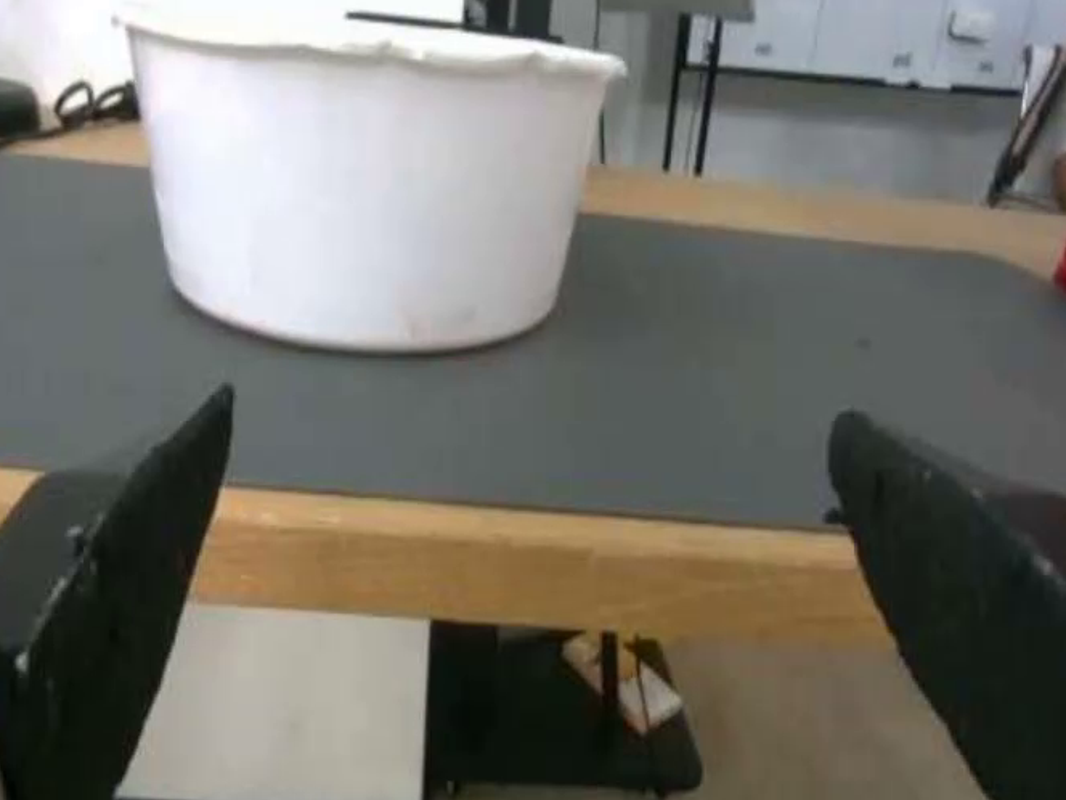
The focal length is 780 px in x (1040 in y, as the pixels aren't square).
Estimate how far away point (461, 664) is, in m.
1.30
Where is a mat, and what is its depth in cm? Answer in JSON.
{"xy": [695, 368], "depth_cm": 35.2}
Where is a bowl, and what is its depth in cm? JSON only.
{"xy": [366, 183], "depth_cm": 29.2}
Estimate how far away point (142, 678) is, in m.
0.10
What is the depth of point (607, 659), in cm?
133.9
